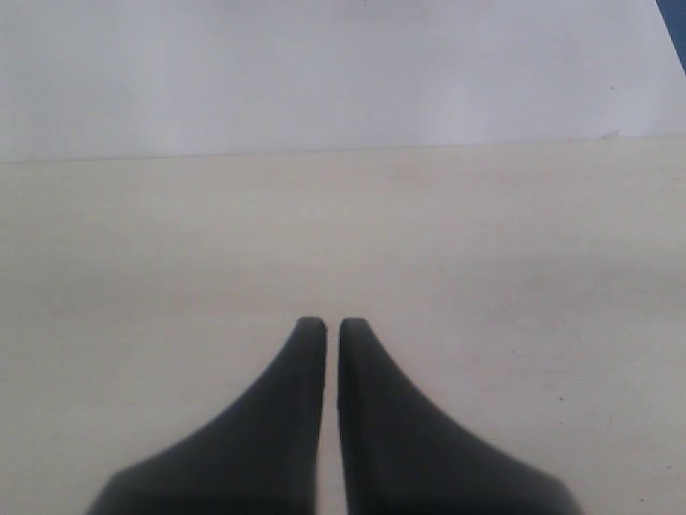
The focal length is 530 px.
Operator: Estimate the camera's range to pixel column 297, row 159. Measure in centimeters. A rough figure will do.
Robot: 66cm
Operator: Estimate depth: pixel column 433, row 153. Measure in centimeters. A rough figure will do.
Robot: 66cm
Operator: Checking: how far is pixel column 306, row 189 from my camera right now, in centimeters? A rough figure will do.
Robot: 59cm
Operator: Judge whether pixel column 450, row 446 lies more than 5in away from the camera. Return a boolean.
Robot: False
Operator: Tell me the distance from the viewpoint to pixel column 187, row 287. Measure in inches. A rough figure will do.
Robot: 18in
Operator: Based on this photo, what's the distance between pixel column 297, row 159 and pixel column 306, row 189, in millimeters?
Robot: 86mm
